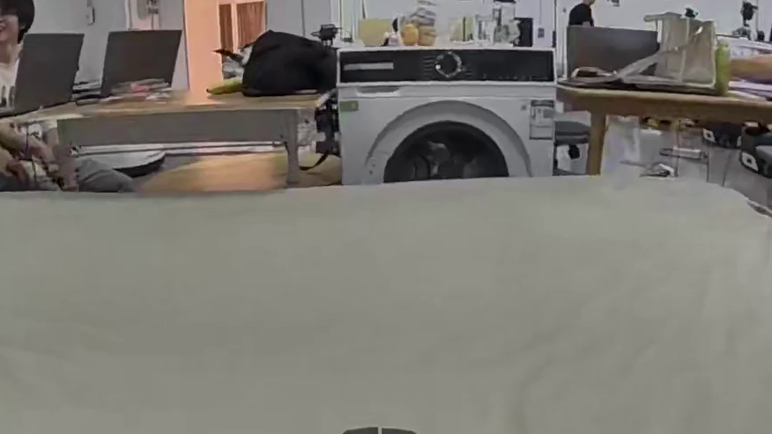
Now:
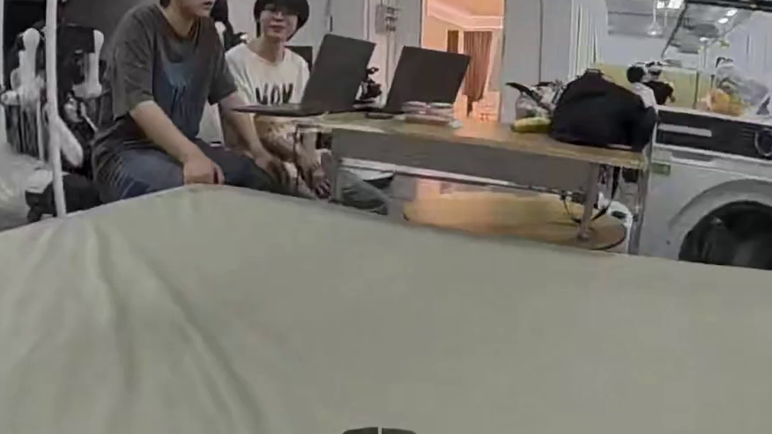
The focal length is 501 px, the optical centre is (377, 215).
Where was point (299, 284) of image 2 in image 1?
out of view
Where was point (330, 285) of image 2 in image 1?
[7, 257]
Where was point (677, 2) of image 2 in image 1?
out of view
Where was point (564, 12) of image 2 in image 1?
out of view
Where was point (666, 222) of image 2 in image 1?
[365, 153]
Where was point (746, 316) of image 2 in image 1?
[384, 221]
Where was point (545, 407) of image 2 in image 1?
[127, 316]
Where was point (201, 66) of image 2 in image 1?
out of view
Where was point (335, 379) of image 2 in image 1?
out of view
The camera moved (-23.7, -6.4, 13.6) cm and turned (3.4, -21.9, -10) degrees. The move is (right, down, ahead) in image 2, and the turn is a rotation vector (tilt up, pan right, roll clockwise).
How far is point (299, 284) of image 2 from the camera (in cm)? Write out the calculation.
In image 1: out of view, so can't triangulate
Depth by eye ≈ 67.0 cm
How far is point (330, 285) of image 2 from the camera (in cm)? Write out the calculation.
In image 1: (7, 257)
Lens distortion: too large to triangulate
Depth by eye ≈ 67.0 cm
